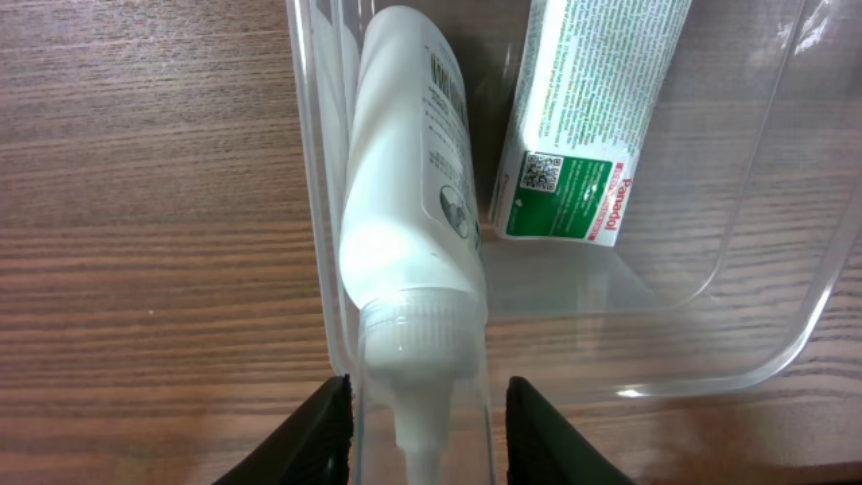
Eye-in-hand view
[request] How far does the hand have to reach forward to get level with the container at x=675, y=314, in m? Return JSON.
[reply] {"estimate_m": 0.123}
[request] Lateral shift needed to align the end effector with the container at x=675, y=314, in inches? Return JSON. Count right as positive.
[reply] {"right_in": 5.2}
